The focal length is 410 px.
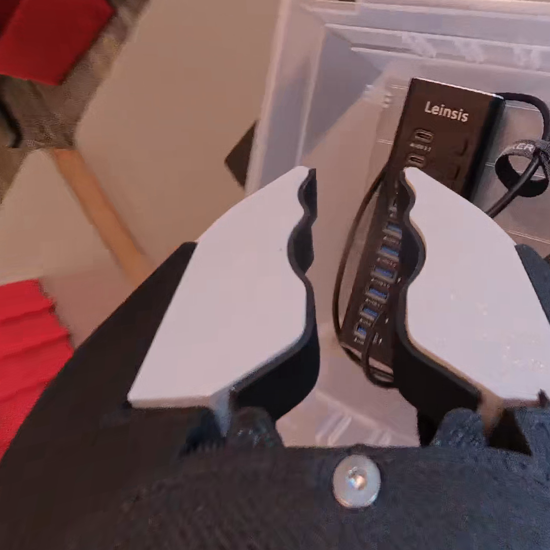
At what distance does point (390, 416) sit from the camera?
9.20 inches

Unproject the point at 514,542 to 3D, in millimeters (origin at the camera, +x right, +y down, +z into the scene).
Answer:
(27, 29, 46)

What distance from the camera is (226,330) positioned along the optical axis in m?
0.080

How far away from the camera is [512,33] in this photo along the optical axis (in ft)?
0.394

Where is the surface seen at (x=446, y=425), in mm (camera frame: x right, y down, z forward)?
(25, 21, 60)

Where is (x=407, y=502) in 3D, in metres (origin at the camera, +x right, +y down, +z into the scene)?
(0.016, 0.026, 0.051)

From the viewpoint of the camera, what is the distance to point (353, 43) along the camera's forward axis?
0.603ft

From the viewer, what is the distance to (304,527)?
52 millimetres

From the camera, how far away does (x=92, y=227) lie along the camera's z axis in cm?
38.9

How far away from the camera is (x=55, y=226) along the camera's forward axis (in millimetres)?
419

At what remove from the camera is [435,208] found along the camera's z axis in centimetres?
9.8

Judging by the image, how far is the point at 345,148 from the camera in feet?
0.850
